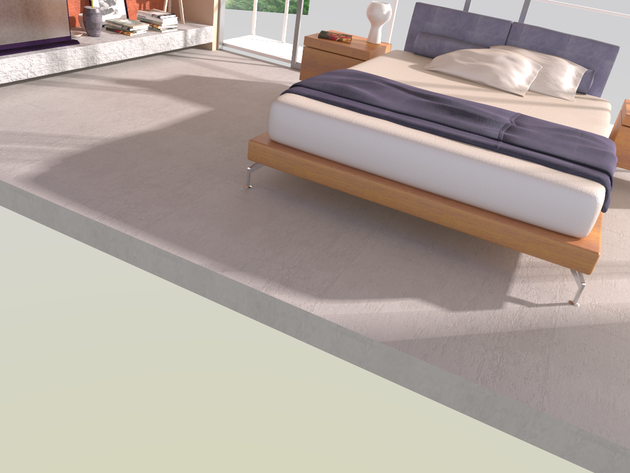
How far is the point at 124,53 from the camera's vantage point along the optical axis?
16.6 feet

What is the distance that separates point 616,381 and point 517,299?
58 centimetres

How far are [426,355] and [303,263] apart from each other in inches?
30.6

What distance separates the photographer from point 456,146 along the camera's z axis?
9.26 feet

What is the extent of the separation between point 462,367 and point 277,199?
1.54 metres

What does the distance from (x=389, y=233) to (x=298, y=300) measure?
87 centimetres

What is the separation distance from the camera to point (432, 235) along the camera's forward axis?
10.3ft

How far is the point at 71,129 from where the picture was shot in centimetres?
376

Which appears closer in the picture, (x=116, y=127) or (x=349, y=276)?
(x=349, y=276)

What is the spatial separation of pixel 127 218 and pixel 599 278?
101 inches

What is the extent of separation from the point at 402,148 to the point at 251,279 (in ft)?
3.44

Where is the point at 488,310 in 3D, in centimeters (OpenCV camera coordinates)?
(82, 35, 259)

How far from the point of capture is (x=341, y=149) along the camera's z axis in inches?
118

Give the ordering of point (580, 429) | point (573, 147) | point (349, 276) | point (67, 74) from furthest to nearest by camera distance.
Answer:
point (67, 74), point (573, 147), point (349, 276), point (580, 429)

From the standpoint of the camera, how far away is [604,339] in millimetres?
2521

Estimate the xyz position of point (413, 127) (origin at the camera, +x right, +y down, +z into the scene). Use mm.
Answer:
(538, -595, 2972)

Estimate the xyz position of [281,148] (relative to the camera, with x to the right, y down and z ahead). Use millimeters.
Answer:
(-195, -512, 3166)

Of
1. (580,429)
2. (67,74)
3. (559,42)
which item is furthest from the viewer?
(67,74)

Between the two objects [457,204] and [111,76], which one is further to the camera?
[111,76]

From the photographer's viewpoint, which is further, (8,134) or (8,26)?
(8,26)

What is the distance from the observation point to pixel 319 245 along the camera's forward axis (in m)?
2.89

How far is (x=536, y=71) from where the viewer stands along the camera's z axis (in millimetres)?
4152

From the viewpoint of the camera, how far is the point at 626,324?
8.67 ft
